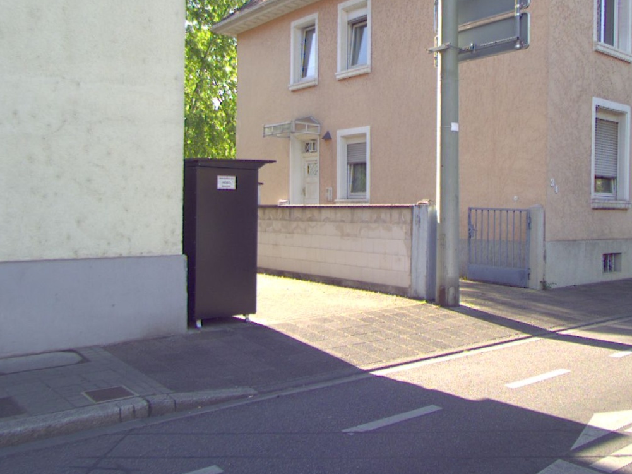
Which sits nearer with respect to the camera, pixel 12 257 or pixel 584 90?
pixel 12 257

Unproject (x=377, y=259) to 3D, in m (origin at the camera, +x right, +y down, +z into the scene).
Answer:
(1.06, 0.37, 10.77)

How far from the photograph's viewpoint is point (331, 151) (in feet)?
56.1

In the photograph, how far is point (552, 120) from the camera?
11.9 metres

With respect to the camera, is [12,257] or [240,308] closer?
[12,257]

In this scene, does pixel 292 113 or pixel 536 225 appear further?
pixel 292 113

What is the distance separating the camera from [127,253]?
690 centimetres

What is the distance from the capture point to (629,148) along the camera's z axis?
13931mm

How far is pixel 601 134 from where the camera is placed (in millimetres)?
13434

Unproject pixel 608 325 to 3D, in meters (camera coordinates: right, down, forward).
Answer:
(4.07, 1.19, 8.61)

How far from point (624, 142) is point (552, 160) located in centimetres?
324

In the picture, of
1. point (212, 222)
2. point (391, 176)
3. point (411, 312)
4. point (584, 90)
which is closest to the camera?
point (212, 222)

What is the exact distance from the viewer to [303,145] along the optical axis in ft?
60.9

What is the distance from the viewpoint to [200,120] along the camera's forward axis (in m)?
27.7

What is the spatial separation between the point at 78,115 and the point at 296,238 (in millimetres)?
6538

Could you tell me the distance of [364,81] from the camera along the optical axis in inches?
628

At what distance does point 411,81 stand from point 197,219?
874 centimetres

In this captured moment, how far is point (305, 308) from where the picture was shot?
8.87 m

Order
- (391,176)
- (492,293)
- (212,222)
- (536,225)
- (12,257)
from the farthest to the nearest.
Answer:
(391,176), (536,225), (492,293), (212,222), (12,257)

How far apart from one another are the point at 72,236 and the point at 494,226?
8913mm

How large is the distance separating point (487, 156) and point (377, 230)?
3732mm

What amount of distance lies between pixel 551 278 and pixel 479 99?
3.91 meters

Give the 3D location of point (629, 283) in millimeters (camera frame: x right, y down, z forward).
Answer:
(6314, 911, 12424)
